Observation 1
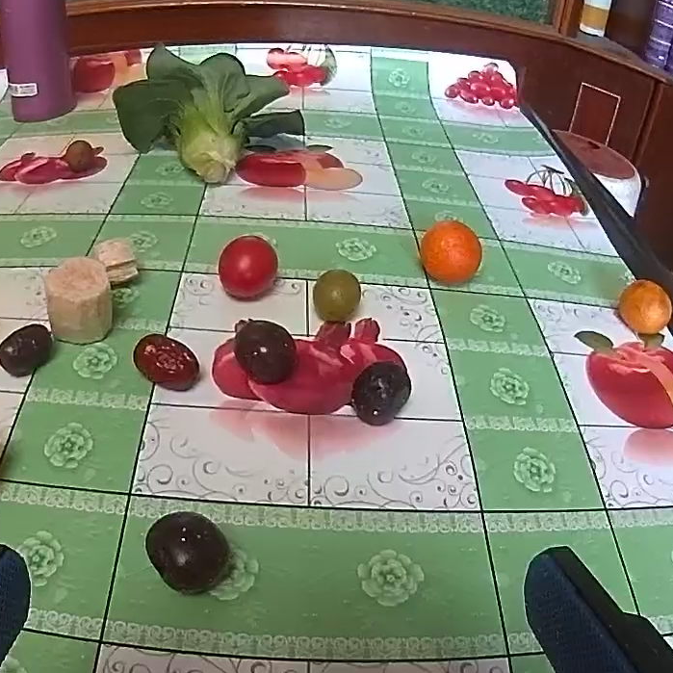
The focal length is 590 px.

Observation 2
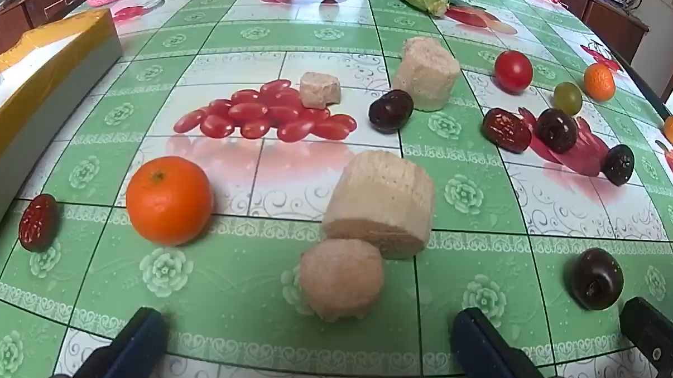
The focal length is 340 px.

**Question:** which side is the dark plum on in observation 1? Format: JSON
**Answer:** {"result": "left"}

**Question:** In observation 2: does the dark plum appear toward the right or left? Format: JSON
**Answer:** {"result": "right"}

